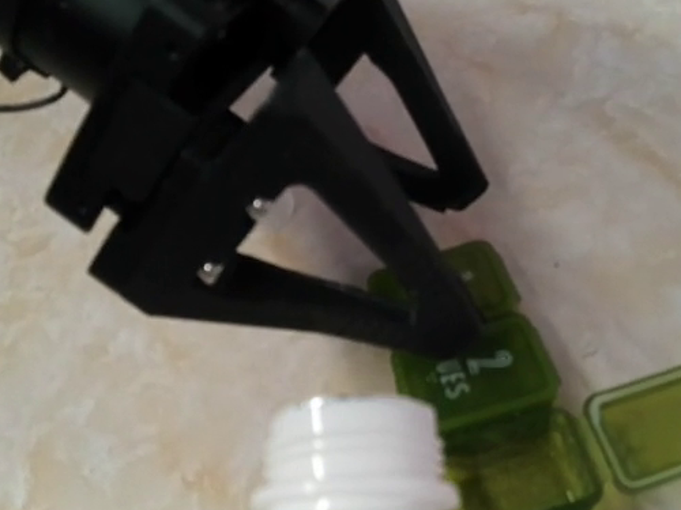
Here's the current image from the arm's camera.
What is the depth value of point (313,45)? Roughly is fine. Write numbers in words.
Twenty-one centimetres
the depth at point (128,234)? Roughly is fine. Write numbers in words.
Fourteen centimetres
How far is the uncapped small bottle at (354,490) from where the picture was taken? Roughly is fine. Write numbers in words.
Eight centimetres
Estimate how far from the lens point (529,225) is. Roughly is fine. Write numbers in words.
Twenty-four centimetres
